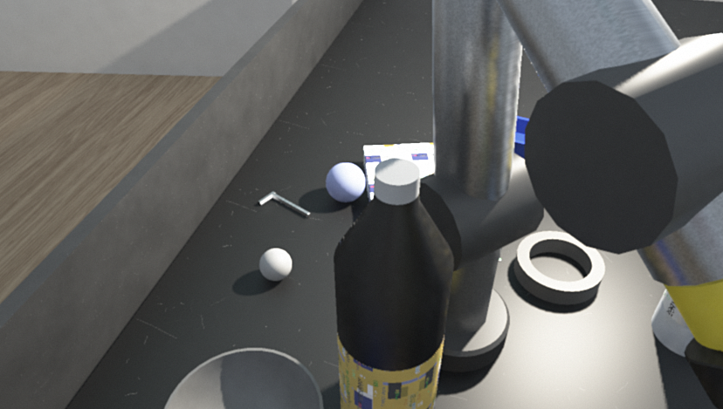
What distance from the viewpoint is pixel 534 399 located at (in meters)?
0.589

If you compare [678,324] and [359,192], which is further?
[359,192]

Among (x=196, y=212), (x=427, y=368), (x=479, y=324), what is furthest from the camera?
(x=196, y=212)

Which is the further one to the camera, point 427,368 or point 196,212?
point 196,212

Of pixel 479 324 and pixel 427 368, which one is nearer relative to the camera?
pixel 427 368

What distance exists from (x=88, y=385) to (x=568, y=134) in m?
0.551

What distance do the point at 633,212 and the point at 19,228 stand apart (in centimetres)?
230.2

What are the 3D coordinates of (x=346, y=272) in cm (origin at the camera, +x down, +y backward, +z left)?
(4.7, -40.0, 1.1)

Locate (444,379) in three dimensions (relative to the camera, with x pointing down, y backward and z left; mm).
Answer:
(186, -608, -88)

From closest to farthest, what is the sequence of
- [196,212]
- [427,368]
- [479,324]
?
[427,368] → [479,324] → [196,212]

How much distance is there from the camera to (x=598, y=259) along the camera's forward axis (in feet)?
2.335

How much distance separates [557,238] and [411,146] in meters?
0.270

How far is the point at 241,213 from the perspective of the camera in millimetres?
821

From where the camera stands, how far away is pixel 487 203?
49.9cm

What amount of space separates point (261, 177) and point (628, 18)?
66.2 cm

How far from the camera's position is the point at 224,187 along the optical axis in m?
0.870

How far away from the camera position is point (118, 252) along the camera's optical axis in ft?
2.082

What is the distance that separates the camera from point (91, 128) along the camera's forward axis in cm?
264.6

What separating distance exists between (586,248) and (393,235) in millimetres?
439

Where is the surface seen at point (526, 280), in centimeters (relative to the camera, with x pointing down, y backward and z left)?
(9.3, -70.0, -20.1)

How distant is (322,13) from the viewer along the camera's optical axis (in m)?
1.186

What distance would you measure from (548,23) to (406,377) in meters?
0.274

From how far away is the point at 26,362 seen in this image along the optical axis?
525mm
